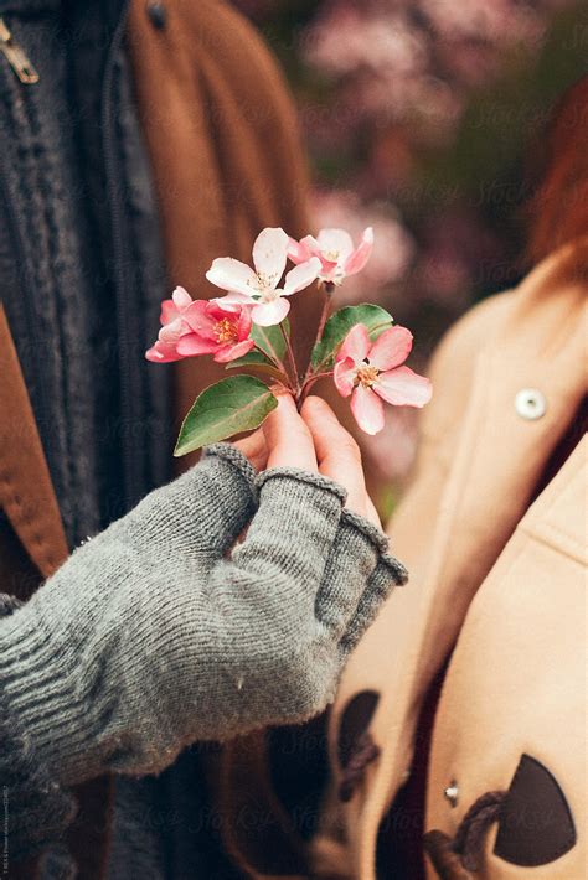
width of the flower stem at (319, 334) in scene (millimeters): 2
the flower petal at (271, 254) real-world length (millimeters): 23
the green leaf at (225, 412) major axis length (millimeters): 44
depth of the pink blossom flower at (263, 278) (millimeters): 524
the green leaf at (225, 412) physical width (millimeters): 21
